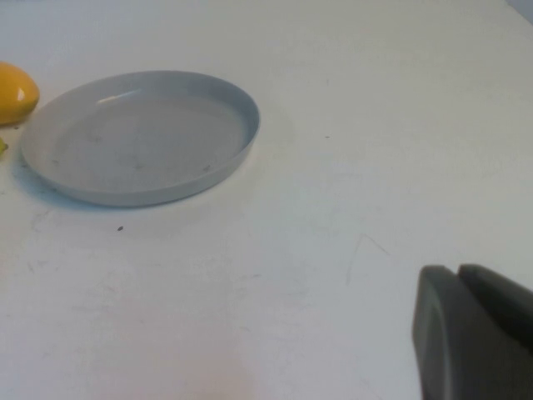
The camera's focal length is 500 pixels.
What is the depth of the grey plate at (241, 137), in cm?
39.5
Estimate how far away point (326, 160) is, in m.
0.406
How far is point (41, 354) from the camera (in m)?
0.267
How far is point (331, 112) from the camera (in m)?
0.466
